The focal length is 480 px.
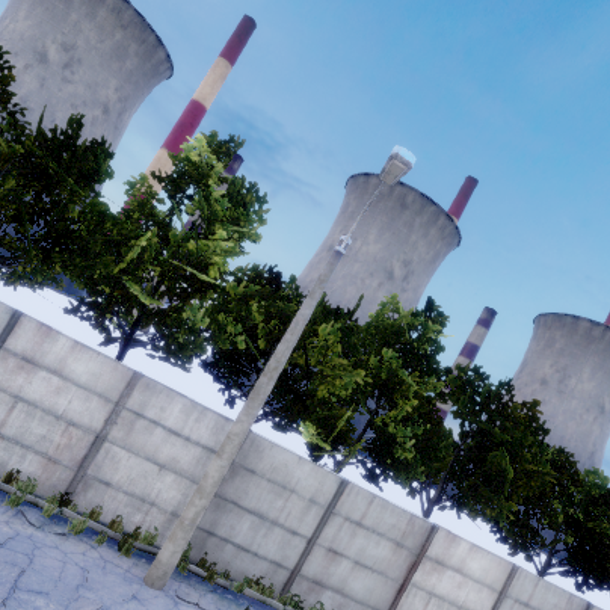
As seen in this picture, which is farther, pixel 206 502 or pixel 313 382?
pixel 313 382

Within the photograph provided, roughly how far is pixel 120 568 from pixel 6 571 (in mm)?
2440

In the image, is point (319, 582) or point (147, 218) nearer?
point (319, 582)

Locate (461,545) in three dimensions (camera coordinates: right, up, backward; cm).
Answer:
(459, -707, -1304)

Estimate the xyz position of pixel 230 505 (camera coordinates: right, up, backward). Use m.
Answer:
(-1.92, -5.27, -12.27)

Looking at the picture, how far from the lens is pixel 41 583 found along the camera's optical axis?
28.1ft

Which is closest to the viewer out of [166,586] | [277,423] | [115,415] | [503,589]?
[166,586]

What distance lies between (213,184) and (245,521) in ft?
34.1

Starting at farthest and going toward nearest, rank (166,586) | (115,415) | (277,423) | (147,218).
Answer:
1. (277,423)
2. (147,218)
3. (115,415)
4. (166,586)

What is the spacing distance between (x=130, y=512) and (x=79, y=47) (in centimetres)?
8626

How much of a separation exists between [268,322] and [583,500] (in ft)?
47.8

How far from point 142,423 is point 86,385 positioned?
1.60 m

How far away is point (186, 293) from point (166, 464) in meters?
5.60

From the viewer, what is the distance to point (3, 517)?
10259 millimetres

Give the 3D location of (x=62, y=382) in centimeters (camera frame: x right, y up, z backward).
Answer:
(-583, -198, -1215)

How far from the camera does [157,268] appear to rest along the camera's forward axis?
614 inches

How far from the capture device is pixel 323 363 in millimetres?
16402

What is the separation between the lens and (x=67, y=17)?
80326mm

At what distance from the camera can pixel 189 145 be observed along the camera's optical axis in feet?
54.8

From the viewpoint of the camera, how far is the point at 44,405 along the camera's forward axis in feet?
39.5

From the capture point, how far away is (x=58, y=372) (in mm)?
12158

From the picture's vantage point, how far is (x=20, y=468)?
1181 centimetres
